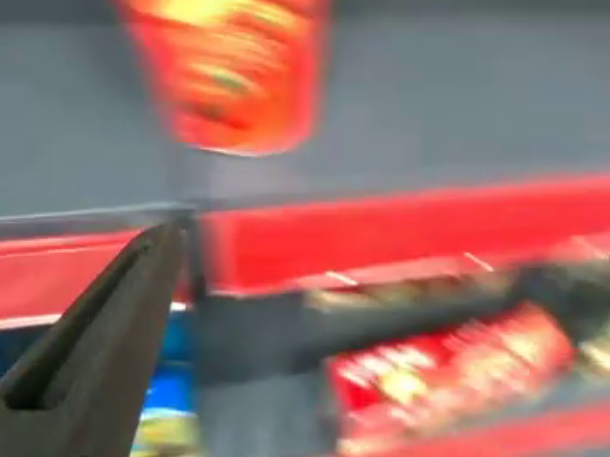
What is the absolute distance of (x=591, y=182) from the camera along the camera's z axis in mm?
278

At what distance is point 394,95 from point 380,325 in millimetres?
371

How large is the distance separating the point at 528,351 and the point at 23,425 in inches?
20.49

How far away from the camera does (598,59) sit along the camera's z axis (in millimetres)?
341

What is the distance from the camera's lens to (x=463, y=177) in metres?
0.28

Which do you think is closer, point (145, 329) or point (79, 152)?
point (145, 329)

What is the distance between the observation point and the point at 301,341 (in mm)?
625

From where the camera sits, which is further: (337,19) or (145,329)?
(337,19)

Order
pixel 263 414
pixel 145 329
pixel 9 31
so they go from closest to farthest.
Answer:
pixel 145 329 < pixel 9 31 < pixel 263 414

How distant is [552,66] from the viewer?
13.18 inches

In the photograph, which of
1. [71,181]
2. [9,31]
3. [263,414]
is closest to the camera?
[71,181]

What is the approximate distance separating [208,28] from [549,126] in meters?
0.18

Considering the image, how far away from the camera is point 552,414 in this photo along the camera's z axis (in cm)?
62.9

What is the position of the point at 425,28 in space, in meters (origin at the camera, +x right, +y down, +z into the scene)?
(0.076, -0.126, 0.354)

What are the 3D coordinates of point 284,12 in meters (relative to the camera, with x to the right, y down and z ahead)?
(-0.008, -0.092, 0.246)

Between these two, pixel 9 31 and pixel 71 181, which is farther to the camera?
pixel 9 31

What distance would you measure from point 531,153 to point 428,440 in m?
0.39

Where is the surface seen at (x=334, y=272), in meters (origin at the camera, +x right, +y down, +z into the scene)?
(0.015, 0.022, 0.273)

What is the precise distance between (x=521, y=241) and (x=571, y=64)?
0.434 ft

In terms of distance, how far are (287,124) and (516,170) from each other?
0.12 m

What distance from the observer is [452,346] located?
52.1 cm

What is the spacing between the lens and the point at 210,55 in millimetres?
252

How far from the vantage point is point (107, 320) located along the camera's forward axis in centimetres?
9.5
